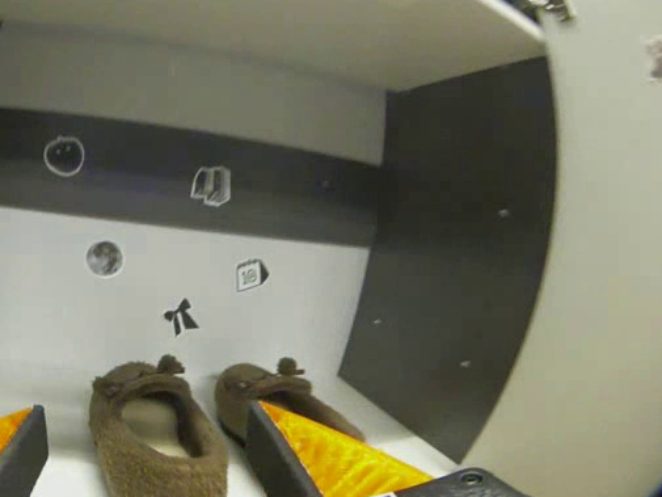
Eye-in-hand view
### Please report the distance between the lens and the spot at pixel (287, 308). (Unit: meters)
roughly 0.551 m

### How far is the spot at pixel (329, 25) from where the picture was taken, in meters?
roughly 0.361 m

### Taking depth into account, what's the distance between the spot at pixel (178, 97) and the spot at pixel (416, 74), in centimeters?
roughly 28.9 cm

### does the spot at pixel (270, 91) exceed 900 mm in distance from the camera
no

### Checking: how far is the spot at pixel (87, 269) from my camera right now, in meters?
roughly 0.407 m

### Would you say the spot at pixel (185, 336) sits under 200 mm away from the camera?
no

